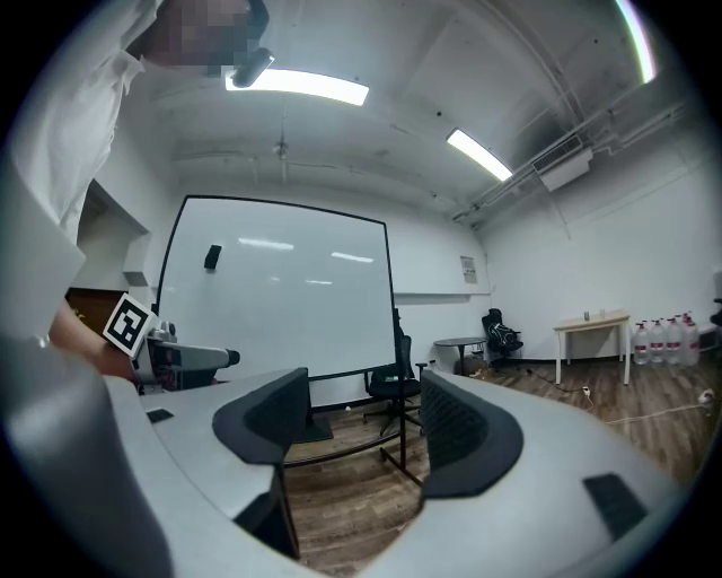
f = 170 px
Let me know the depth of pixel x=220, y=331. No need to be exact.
61cm.
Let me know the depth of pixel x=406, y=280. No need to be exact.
257cm.
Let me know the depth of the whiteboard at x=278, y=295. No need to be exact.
75cm.
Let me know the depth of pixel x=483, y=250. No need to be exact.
356cm.
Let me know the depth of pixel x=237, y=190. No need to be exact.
197cm.
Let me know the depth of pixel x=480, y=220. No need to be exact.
347cm.
